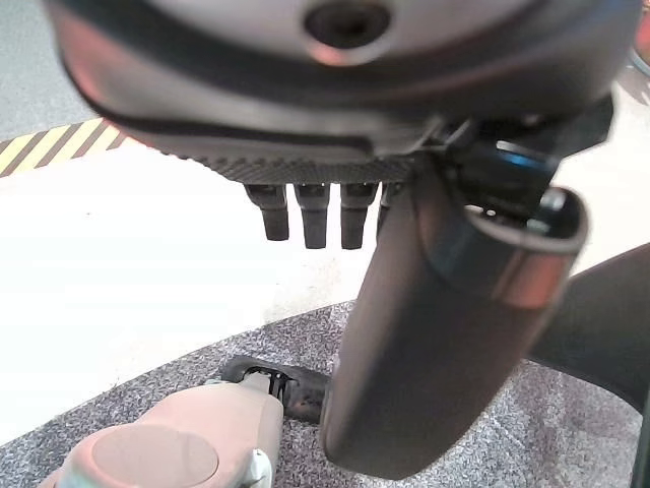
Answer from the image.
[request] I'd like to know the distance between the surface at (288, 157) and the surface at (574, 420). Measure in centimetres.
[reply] 67.9 cm
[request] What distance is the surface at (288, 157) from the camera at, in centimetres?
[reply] 6.3 cm
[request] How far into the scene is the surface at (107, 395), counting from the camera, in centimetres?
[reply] 44.3 cm
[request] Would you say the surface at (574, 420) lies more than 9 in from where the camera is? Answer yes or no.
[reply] yes
